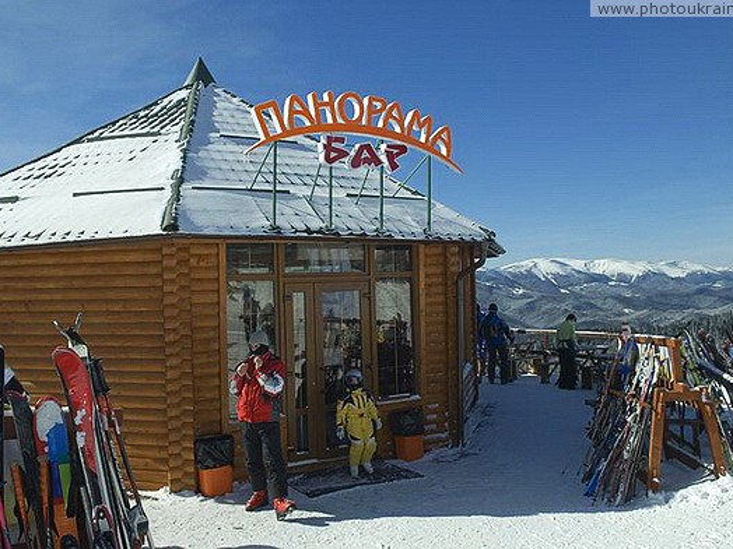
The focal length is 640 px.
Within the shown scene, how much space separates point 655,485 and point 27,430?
17.9ft

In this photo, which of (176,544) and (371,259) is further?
(371,259)

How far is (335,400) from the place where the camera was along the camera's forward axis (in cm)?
761

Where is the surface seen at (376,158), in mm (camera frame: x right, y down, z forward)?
(126, -1385, 7593)

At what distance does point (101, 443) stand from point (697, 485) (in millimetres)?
5347

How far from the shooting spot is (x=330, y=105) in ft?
23.6

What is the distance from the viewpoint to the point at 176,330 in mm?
6585

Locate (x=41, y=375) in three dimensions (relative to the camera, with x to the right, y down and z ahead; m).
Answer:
(-3.67, 1.14, 7.22)

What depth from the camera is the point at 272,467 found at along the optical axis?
603cm

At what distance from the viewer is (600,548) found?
5.07m

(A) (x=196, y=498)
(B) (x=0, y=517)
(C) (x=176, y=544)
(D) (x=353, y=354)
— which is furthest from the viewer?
(D) (x=353, y=354)

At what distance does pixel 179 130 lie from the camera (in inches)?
360

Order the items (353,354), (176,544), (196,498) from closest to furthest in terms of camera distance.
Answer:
(176,544), (196,498), (353,354)

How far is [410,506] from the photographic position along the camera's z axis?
6.21 m

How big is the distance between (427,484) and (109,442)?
11.4ft

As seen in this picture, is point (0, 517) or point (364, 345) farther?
point (364, 345)

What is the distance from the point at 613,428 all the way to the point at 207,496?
4.39m

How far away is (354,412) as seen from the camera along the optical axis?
7057 millimetres

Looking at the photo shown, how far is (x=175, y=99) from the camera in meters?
10.5

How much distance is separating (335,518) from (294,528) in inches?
16.5

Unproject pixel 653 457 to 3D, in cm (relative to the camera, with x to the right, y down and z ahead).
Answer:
(275, 175, 605)

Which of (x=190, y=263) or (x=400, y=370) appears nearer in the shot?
(x=190, y=263)

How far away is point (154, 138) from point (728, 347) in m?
8.25
